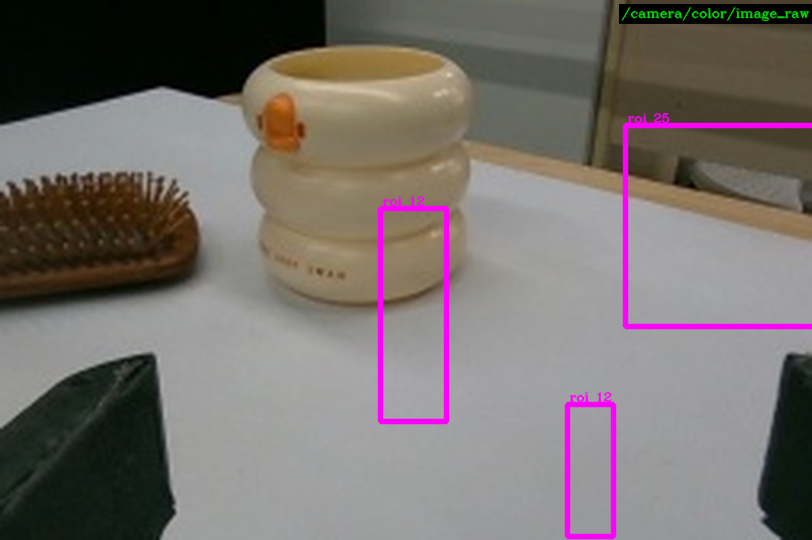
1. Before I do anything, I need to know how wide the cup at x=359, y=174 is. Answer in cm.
9.8 cm
